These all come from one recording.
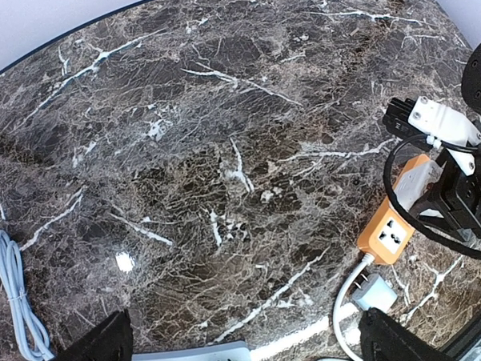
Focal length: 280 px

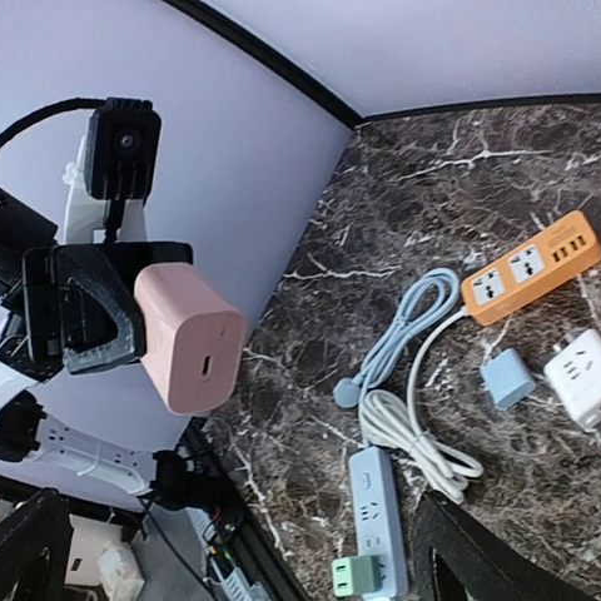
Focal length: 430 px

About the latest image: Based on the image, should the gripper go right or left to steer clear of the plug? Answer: right
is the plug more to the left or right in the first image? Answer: right
